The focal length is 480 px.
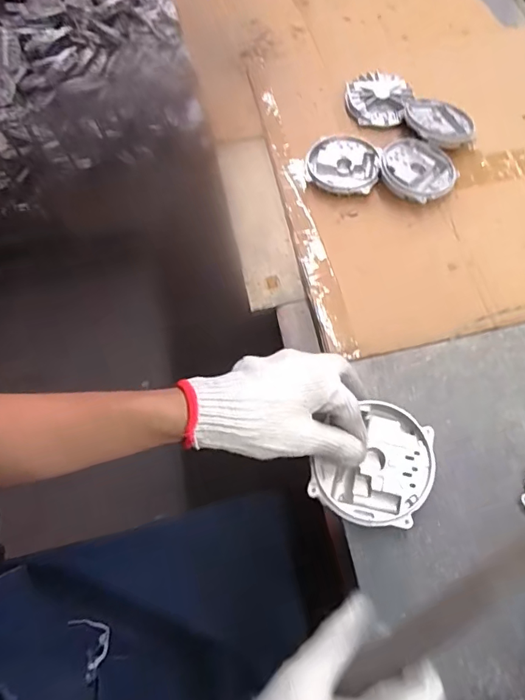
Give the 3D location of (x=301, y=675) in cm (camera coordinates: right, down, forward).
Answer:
(2.7, 19.2, 28.2)

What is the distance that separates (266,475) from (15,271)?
104.4cm

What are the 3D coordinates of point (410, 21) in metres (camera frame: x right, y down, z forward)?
(0.289, -0.620, 0.878)

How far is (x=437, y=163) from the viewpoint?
0.690m

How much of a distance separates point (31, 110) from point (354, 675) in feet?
5.166

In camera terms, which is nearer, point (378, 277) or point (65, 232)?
point (378, 277)

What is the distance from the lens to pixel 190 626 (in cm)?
48.2

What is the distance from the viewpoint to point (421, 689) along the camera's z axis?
26.0 cm

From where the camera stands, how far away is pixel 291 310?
615 mm

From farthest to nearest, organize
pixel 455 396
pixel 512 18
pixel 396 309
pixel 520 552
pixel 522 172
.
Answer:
pixel 512 18 > pixel 522 172 > pixel 396 309 > pixel 455 396 > pixel 520 552

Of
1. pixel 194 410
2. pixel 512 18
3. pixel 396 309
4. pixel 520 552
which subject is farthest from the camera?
pixel 512 18

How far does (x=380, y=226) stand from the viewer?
0.654m

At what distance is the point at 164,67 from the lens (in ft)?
4.610

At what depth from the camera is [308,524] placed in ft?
2.075

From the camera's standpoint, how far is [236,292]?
1367mm

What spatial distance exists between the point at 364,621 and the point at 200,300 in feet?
3.754

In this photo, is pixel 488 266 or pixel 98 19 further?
pixel 98 19

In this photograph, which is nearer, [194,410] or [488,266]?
[194,410]

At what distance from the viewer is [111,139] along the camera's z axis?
1.335 metres

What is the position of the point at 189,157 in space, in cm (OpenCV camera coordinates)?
(-16.8, -49.8, 129.4)

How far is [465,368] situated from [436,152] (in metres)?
0.386

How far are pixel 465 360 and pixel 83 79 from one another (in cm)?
138.0

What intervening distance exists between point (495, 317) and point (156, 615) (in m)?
0.483
